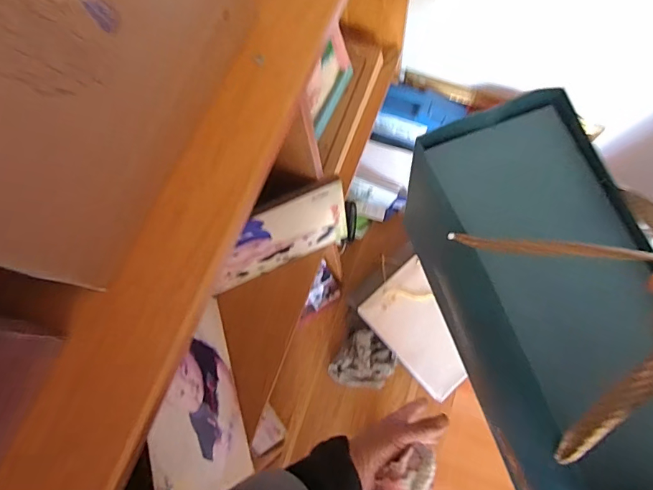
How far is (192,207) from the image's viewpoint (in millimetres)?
350

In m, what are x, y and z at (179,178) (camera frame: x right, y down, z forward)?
(-0.118, -0.055, 0.360)

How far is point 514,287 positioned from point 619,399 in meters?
0.095

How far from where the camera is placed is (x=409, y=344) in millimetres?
1058

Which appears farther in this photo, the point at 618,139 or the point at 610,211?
the point at 618,139

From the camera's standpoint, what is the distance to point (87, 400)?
0.315 metres

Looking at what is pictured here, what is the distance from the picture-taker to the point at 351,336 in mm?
1171

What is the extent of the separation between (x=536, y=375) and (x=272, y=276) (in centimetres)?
55.1

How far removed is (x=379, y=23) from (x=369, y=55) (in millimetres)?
70

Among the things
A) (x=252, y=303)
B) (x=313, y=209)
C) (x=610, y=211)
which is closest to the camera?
(x=610, y=211)

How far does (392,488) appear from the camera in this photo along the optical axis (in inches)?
17.47

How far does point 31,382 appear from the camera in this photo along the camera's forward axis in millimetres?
315

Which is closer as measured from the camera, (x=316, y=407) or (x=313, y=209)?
(x=313, y=209)

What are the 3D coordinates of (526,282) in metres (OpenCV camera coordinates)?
(0.148, 0.027, 0.318)

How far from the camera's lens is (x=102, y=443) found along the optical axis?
307 millimetres

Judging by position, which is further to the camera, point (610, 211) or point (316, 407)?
point (316, 407)

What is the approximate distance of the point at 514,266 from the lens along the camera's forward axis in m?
0.321

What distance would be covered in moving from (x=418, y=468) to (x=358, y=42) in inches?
29.35

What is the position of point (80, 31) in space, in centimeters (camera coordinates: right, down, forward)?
(-13.0, -11.4, 23.5)

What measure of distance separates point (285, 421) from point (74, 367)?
0.899 meters

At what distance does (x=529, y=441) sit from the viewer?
0.354 m

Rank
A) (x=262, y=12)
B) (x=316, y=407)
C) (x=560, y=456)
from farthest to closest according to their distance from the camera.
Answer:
(x=316, y=407)
(x=262, y=12)
(x=560, y=456)

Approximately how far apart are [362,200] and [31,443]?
92.4cm
